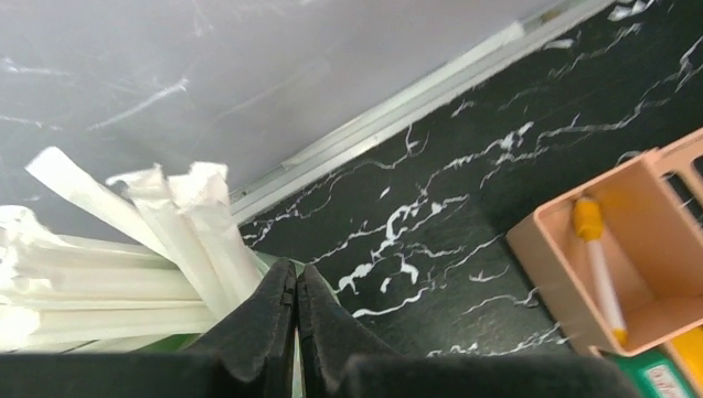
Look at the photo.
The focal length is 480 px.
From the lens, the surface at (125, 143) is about 11 in away.
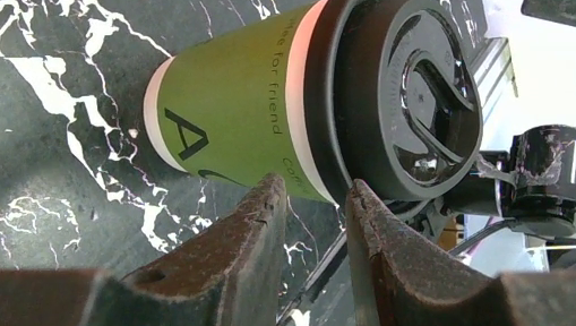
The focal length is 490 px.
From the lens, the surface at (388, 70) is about 6 in away.
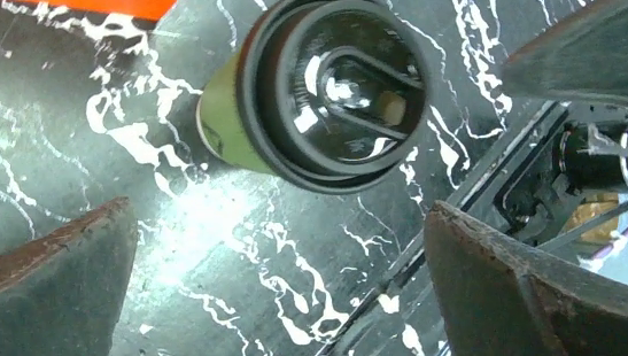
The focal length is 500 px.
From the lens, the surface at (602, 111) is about 17 in away.
